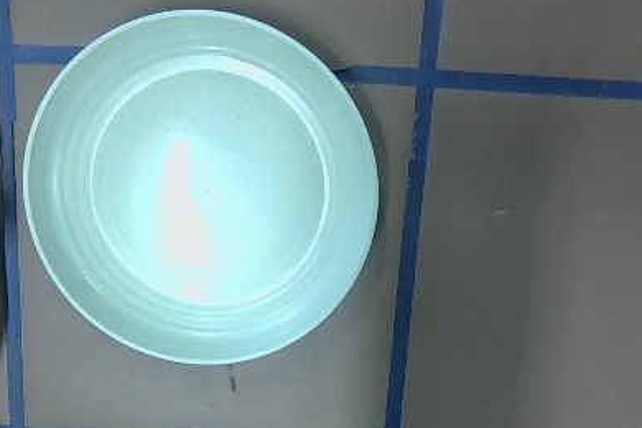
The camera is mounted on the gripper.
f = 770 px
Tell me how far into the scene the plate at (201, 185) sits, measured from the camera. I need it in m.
Approximately 0.443 m
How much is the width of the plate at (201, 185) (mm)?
Approximately 197 mm
